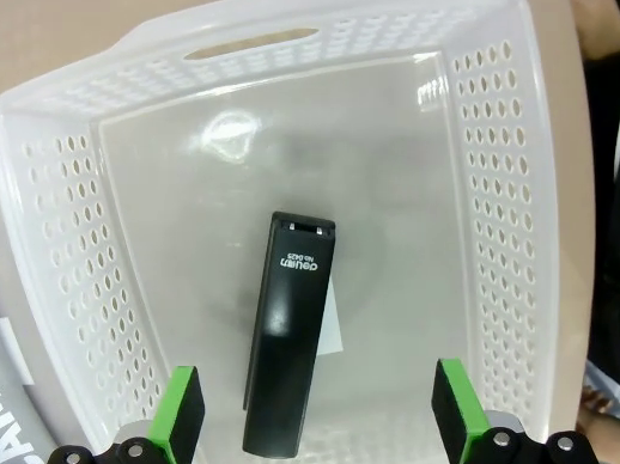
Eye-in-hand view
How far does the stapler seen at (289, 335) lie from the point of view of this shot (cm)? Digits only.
19.4

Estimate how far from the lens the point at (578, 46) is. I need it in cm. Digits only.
21.4

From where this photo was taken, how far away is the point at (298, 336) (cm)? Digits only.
19.4

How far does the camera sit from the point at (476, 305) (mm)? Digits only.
235

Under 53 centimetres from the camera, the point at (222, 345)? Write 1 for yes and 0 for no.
1

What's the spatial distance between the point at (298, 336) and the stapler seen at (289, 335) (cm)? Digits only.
0.4

